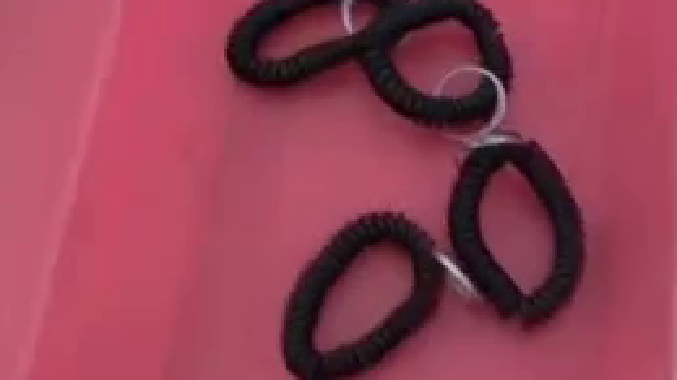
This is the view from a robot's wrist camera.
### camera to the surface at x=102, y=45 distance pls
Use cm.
Somewhere near 31.4 cm.

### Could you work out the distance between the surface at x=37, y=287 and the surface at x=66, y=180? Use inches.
Roughly 1.4 in.

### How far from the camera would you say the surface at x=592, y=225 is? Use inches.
10.6 in, roughly.

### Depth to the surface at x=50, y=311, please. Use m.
Roughly 0.276 m from the viewpoint.

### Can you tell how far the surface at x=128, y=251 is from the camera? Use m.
Somewhere near 0.282 m.

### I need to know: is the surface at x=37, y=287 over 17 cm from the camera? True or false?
True

